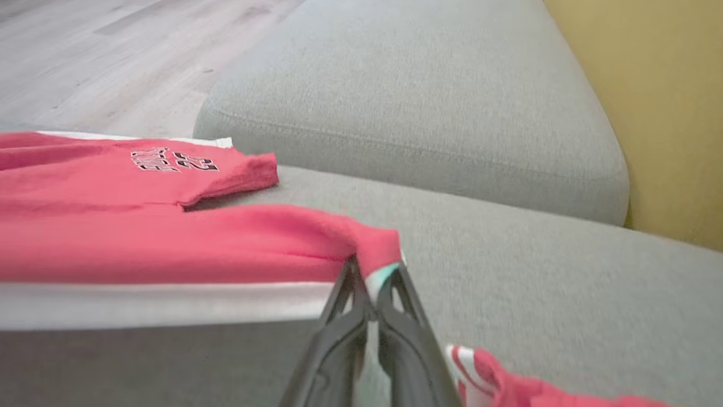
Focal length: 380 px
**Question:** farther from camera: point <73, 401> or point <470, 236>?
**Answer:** point <470, 236>

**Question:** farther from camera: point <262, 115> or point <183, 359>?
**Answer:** point <262, 115>

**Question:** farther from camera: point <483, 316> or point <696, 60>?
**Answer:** point <696, 60>

